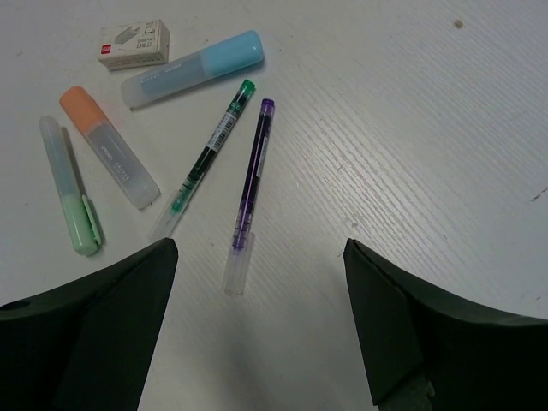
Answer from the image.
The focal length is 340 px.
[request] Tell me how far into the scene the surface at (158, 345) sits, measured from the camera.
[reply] 24.2 cm
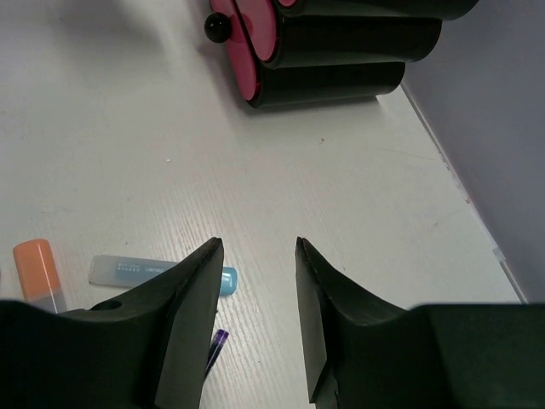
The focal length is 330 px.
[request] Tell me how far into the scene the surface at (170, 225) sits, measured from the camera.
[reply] 30.5 cm
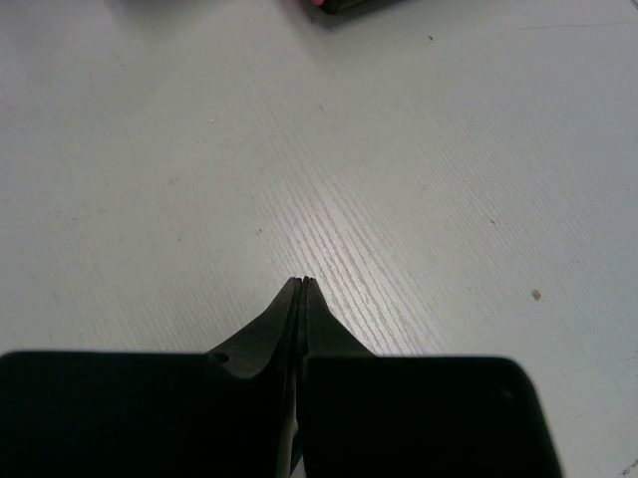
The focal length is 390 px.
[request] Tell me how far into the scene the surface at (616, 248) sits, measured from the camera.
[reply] 26.4 cm
